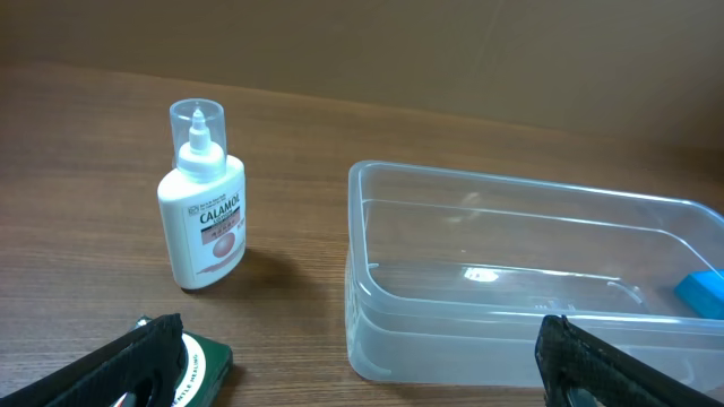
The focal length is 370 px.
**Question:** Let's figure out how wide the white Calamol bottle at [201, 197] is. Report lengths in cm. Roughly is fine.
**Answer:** 5 centimetres.

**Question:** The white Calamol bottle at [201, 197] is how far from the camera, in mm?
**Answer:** 228 millimetres.

